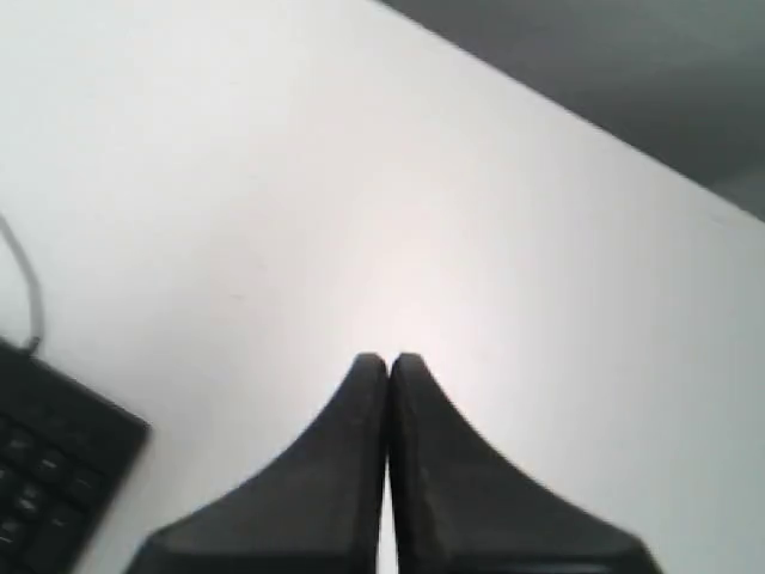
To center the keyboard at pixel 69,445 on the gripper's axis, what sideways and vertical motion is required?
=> Left: 16.7 cm, down: 12.9 cm.
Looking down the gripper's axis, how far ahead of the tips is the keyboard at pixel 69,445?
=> Around 16.6 cm.
